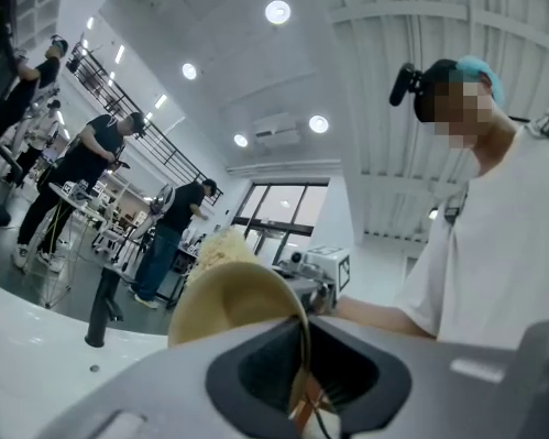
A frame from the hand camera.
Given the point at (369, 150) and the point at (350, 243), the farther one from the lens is the point at (350, 243).
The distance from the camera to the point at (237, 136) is 5.9 meters.
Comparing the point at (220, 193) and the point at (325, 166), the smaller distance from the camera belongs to the point at (325, 166).
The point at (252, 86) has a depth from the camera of 4.6 meters.
